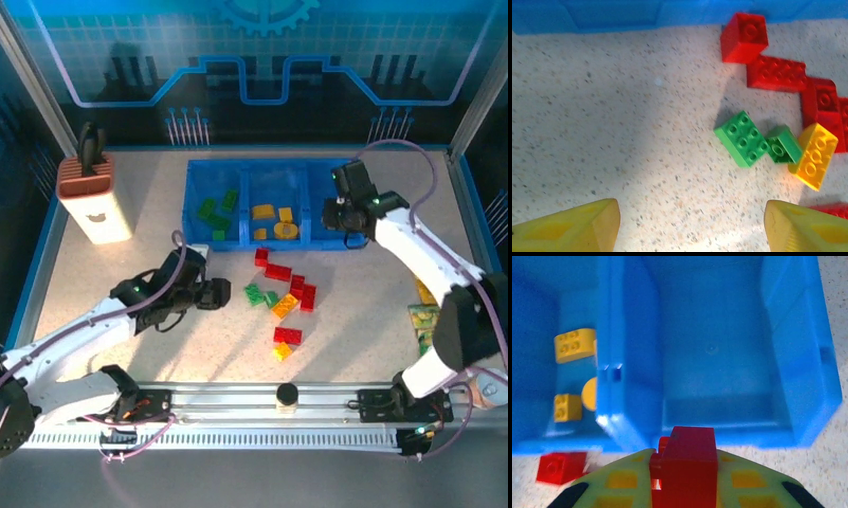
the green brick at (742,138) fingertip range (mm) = 122
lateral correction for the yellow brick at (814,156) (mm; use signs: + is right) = 130
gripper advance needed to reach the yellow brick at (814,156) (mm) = 124
